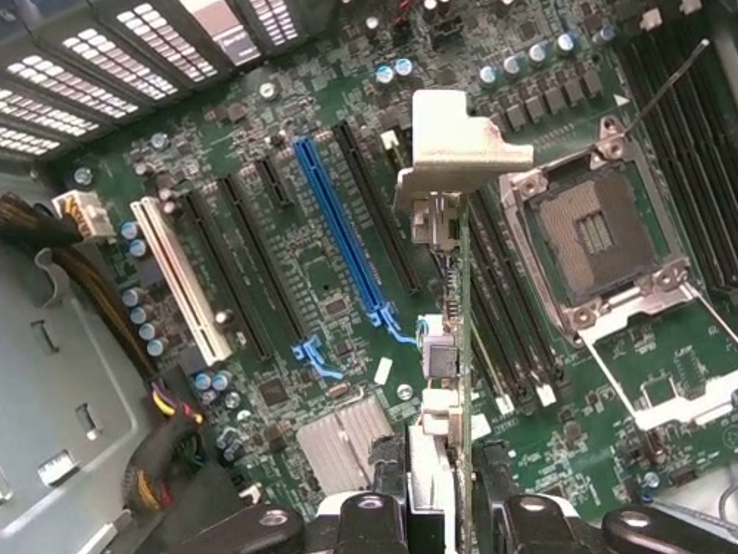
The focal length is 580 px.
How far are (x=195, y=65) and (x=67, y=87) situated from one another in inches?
2.10

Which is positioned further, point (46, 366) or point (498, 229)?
point (498, 229)

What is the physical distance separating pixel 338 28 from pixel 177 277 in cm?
14.3

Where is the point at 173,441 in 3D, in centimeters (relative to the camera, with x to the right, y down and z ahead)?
(-8.0, 6.8, 24.1)

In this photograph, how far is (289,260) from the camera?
0.294 m

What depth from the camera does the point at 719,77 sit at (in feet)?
0.921

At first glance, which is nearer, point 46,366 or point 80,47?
point 80,47

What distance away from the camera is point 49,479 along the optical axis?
0.678 ft

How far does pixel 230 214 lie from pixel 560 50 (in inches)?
7.11

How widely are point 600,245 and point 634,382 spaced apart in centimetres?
7.5

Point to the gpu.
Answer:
[445, 358]

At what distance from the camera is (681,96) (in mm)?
280

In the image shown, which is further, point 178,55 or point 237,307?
point 237,307

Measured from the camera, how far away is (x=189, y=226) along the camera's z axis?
0.292 m

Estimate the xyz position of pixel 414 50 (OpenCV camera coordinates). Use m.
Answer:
(0.023, -0.111, 0.285)

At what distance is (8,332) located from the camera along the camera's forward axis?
222mm

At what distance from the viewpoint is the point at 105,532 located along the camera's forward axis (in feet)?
0.712

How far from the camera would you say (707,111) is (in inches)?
11.01
